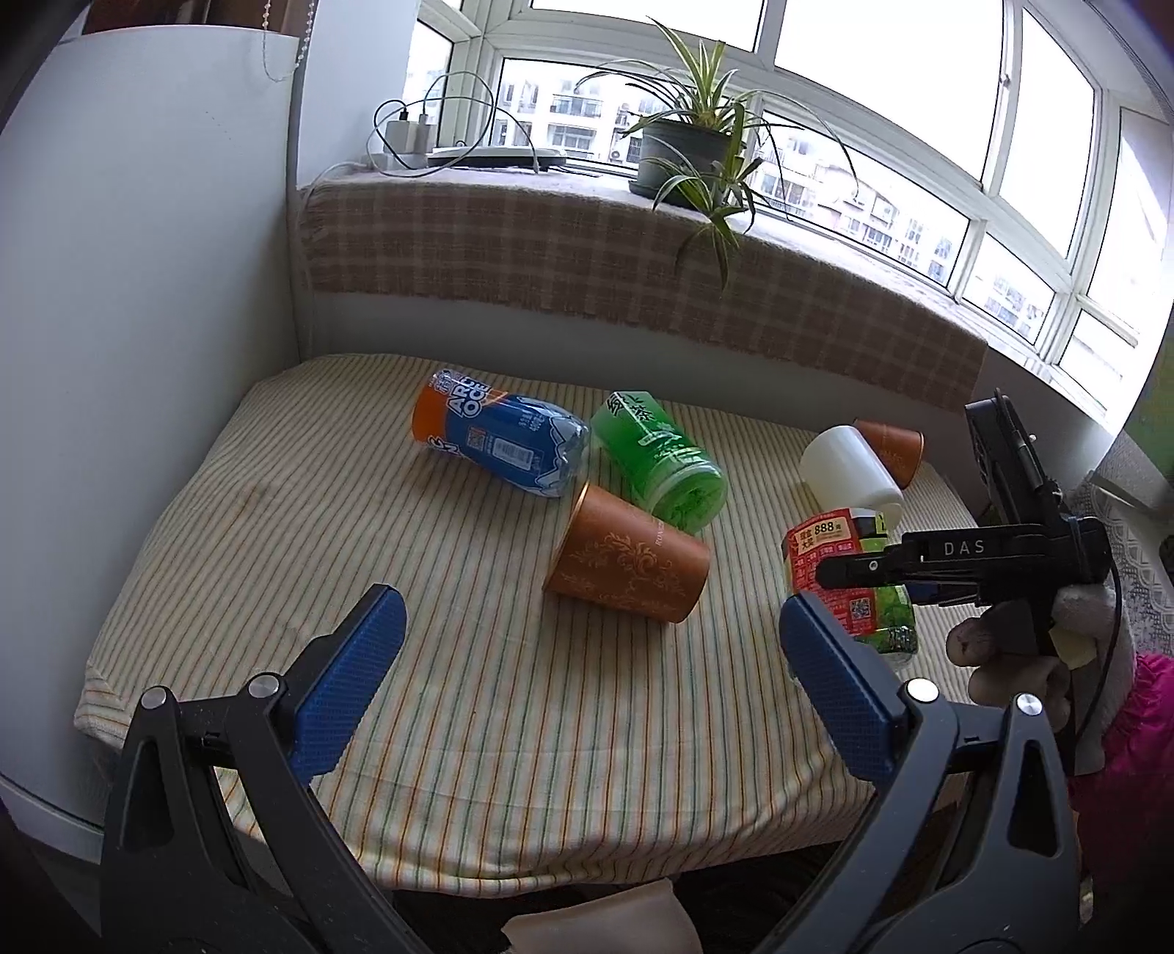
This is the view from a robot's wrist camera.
> Is the width of the orange paper cup at (628, 562) over 3 centimeters?
Yes.
> is a 11 centimeters opening between the fingers wide enough for the green cup at (661, 459)?
Yes.
